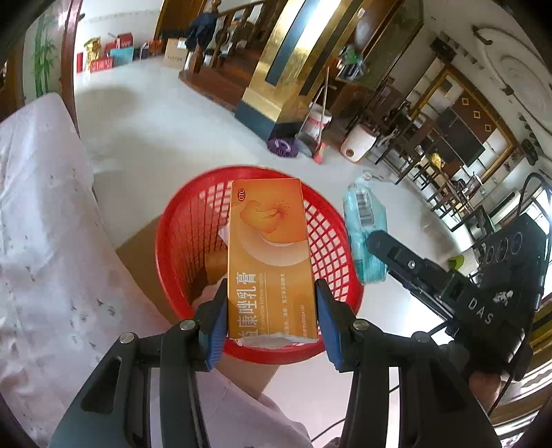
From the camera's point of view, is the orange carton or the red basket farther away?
red basket

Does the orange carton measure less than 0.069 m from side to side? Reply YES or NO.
YES

